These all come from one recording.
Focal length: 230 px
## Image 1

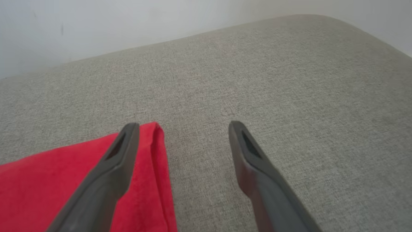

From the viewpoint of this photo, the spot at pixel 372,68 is 22.4 cm away.
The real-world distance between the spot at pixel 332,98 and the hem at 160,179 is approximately 15.2 cm.
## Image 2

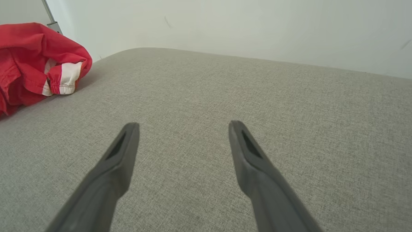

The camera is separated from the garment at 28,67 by 32.8 cm.
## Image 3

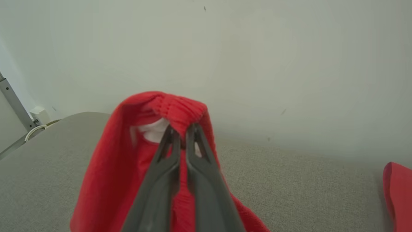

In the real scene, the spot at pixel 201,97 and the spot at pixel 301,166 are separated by 29.9 cm, point to point.
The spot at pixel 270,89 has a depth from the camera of 51.9 cm.
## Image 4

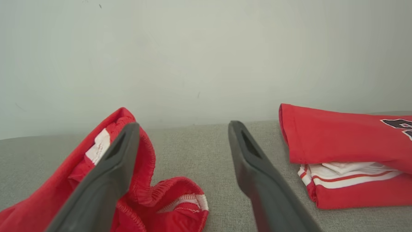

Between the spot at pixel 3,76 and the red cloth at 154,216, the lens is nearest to the red cloth at 154,216.
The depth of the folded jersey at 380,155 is 25.5 cm.
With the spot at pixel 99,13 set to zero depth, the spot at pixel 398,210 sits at -23.2 cm.
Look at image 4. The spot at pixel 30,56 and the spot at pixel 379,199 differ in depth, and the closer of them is the spot at pixel 379,199.
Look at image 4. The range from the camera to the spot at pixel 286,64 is 49.2 cm.
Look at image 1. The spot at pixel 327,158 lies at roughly 15.1 cm from the camera.
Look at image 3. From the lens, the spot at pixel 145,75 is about 64.2 cm away.
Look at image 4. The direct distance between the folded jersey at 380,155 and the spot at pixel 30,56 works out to 73.4 cm.
